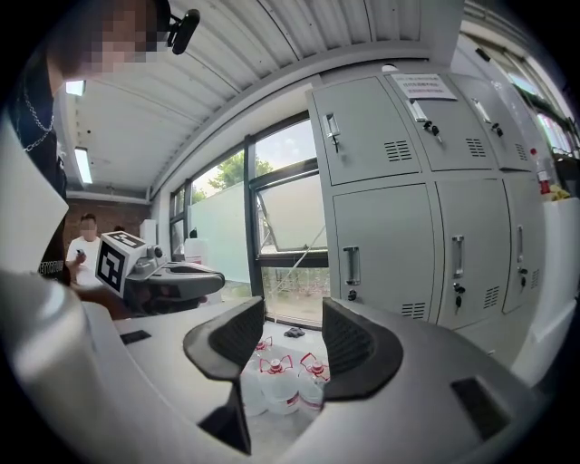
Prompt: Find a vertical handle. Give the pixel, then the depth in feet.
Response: (352, 265), 1.2 feet

